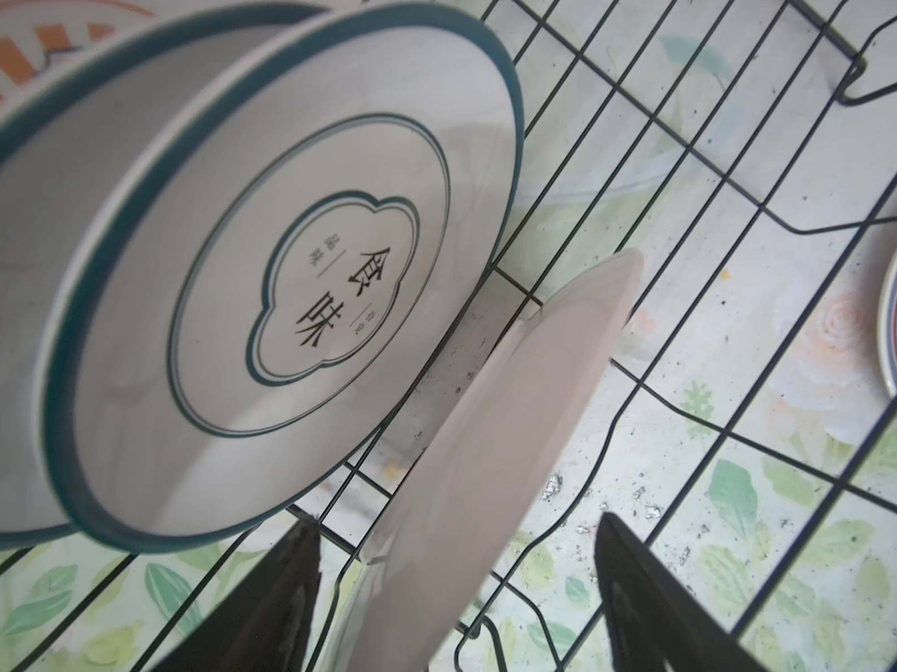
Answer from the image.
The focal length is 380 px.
* **the white plate at 284,255 sideways distance from gripper:** 1.8 inches left
* **the pale plate at 30,173 separation from fingertips:** 4.1 inches
